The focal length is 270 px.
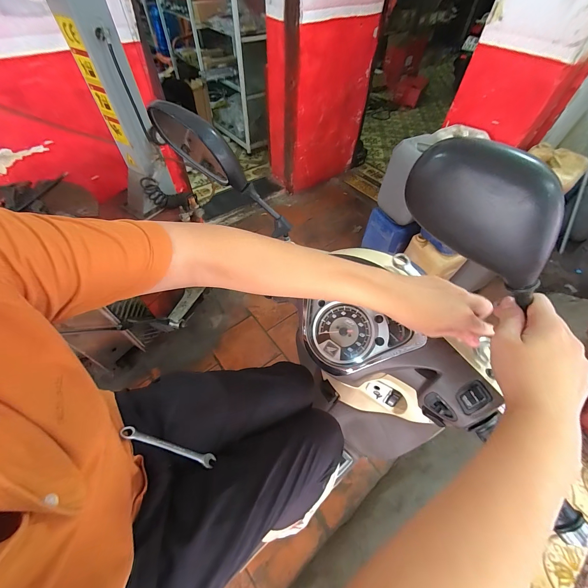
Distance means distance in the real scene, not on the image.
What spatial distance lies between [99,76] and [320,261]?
1245mm

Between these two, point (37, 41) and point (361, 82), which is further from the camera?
point (361, 82)

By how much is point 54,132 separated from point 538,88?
89.93 inches

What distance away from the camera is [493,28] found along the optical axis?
1.240m

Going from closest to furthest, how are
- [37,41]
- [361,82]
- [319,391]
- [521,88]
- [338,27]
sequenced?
[319,391]
[37,41]
[521,88]
[338,27]
[361,82]

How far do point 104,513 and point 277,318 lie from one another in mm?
1315

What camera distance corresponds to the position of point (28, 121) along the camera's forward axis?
120.4 centimetres

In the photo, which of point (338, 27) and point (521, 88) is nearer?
point (521, 88)

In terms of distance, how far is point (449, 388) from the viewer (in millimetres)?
342

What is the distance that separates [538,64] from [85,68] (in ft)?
6.248

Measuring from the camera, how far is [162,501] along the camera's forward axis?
14.73 inches

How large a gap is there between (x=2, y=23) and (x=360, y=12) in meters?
1.848

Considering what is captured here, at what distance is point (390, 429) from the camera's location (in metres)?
0.671

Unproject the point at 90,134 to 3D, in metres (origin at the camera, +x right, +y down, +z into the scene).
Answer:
(-1.004, -0.789, 1.325)

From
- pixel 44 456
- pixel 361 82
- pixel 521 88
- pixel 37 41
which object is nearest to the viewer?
pixel 44 456

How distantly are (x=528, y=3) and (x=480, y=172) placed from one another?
5.691 feet

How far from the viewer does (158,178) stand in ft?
3.999

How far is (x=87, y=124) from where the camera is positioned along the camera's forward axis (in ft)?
4.278

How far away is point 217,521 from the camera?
0.370 m

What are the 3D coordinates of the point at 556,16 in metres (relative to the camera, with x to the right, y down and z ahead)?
(1.115, -1.180, 1.139)

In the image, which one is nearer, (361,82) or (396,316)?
(396,316)

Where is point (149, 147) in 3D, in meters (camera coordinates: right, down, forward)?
(-0.618, -0.626, 1.148)

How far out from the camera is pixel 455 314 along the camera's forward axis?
30.6 cm
